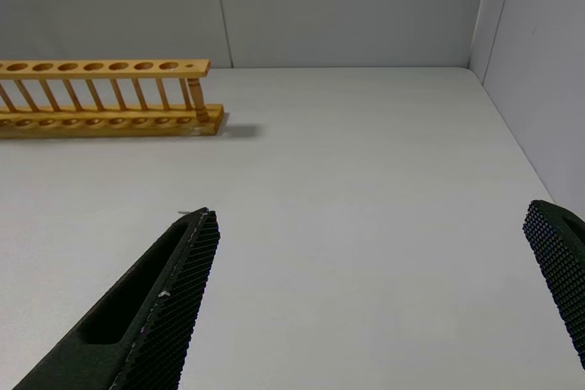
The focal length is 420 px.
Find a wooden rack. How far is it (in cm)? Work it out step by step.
Position in the image: (89, 118)
Opposite edges: (75, 61), (76, 136)
Apparent size = √((76 - 75)² + (136 - 61)²) = 75 px
Physical size ≈ 9.4 cm
Distance from the camera = focal length × physical size / apparent size = 420 × 9.4 / 75 = 52.6 cm
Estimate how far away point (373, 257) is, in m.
0.39
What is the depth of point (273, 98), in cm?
66.7
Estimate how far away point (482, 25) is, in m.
0.71
